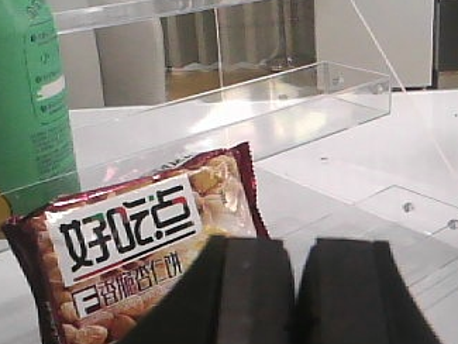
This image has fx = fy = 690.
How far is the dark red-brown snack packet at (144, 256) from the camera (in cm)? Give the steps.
Actual span ≈ 13.2 cm
Edges: (34, 294), (260, 218)
Span in pixels = √((260 − 34)² + (294 − 218)²) = 238 px
Distance = focal length × actual span ÷ span in pixels = 690 × 13.2 ÷ 238 = 38.3 cm
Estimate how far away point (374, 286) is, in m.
0.097
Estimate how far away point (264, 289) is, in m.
0.097
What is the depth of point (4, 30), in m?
0.342
